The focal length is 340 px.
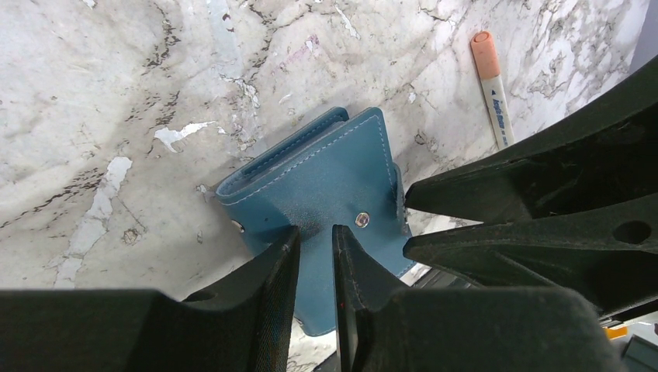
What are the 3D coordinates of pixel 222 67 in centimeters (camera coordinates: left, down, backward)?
(4.0, -4.4, -12.0)

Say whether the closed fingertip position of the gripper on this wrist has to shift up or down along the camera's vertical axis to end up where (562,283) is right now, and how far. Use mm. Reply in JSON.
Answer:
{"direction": "down", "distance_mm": 21}

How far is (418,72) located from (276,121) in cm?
9.5

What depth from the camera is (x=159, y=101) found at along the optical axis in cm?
11.1

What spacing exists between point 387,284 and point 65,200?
0.101 m

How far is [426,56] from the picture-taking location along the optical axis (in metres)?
0.190

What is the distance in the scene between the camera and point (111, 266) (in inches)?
4.65

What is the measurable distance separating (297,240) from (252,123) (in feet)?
0.165

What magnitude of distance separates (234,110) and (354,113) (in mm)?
64

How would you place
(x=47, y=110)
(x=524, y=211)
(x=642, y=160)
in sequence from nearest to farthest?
(x=47, y=110) < (x=642, y=160) < (x=524, y=211)

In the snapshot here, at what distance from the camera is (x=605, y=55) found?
394 millimetres

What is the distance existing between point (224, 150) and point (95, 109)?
0.143 ft

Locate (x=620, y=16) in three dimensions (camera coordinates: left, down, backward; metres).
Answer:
(-0.330, -0.199, -0.382)

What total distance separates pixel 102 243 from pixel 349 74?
12.2 centimetres

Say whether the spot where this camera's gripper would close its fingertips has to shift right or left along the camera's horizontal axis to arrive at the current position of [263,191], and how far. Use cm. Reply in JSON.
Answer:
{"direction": "left", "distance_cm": 1.9}

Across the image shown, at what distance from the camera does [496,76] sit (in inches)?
8.85

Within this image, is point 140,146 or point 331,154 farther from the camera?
point 331,154

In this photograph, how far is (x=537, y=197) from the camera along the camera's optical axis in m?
0.164

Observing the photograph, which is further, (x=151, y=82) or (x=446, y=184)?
(x=446, y=184)

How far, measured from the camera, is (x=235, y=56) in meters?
0.122

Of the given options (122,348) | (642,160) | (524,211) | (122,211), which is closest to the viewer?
(122,348)

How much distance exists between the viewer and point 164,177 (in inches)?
4.73

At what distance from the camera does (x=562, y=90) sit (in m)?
0.341

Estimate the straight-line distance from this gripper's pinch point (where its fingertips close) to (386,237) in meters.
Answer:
0.050

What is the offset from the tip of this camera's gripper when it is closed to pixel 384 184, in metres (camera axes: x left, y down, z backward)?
(-0.033, -0.022, -0.019)

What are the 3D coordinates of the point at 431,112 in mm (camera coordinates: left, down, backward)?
(-62, -49, -210)

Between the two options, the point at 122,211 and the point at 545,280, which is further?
the point at 545,280
